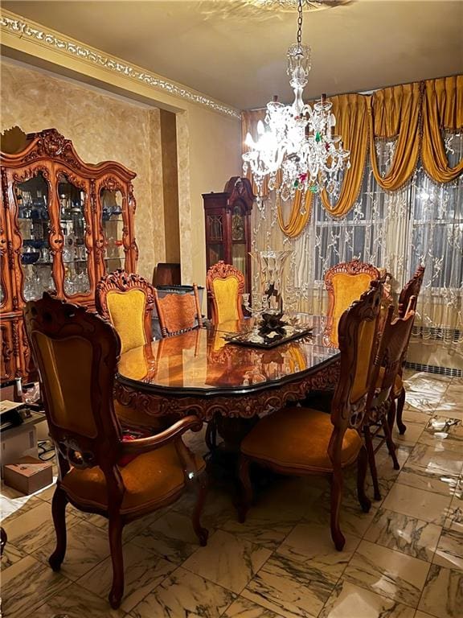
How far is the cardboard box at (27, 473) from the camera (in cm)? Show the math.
Edge pixels: (2, 475), (52, 475)
Actual span ≈ 27.7 cm
Apparent span = 52 - 2 = 50 px
Focal length ≈ 450 px
Distance from the camera = focal length · actual span / apparent span = 450 · 27.7 / 50 = 249.3 cm
